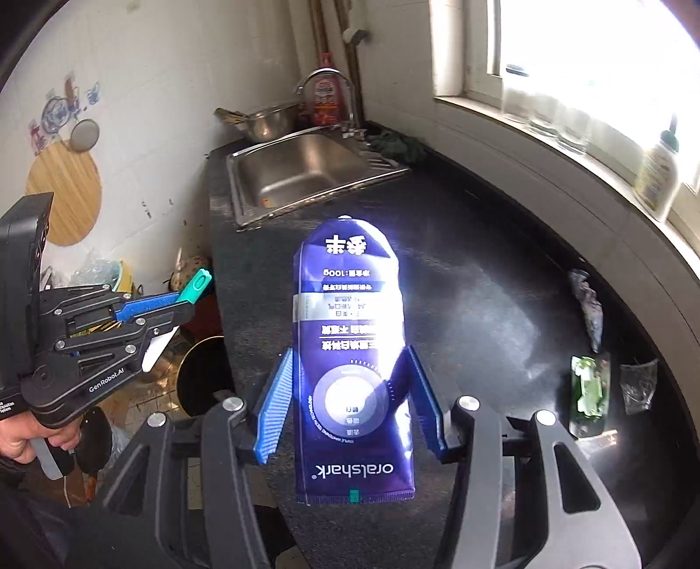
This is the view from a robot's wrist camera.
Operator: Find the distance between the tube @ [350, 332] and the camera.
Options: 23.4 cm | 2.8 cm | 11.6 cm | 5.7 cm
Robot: 11.6 cm
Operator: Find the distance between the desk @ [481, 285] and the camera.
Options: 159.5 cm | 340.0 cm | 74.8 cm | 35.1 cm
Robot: 35.1 cm
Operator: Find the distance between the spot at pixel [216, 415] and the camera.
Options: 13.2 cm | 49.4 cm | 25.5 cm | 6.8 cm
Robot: 6.8 cm
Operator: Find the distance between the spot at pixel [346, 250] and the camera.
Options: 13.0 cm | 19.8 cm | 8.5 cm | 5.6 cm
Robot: 13.0 cm
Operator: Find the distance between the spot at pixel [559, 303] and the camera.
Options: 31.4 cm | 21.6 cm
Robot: 31.4 cm
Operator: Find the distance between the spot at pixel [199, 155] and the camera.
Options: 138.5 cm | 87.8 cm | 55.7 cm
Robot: 87.8 cm
